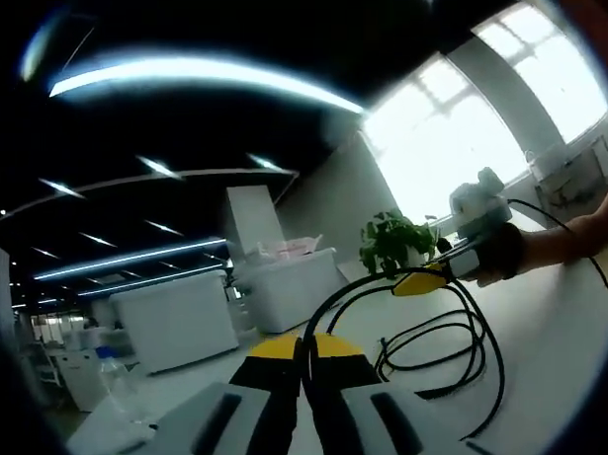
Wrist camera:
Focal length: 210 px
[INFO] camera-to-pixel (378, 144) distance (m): 2.54
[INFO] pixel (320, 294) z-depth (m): 0.79
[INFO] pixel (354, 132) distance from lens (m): 2.81
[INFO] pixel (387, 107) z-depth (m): 2.29
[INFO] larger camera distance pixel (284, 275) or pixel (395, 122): pixel (395, 122)
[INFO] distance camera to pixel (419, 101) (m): 1.92
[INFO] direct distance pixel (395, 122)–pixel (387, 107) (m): 0.27
